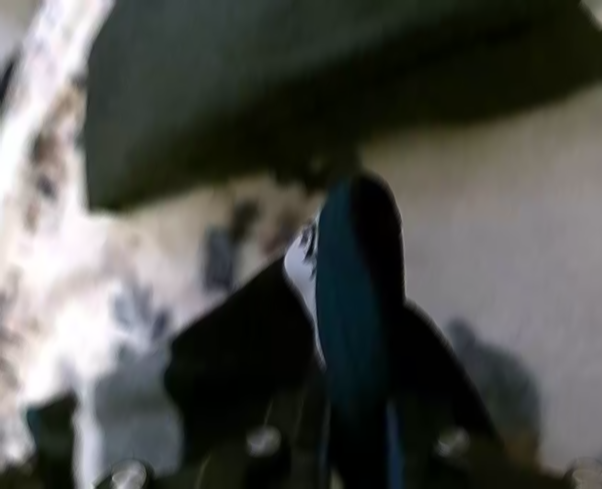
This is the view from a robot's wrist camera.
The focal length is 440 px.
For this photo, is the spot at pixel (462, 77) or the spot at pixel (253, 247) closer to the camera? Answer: The spot at pixel (462, 77).
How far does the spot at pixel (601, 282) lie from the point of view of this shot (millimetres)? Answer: 113 mm.
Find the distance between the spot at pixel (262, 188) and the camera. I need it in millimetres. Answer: 228 mm.
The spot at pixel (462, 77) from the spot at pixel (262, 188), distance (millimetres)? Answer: 117 mm.
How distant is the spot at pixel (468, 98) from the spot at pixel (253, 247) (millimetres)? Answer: 128 mm.
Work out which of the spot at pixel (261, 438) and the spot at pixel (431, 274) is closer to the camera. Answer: The spot at pixel (261, 438).
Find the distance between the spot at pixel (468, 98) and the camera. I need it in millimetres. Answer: 149 mm.
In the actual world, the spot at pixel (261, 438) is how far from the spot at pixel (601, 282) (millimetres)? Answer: 109 mm.
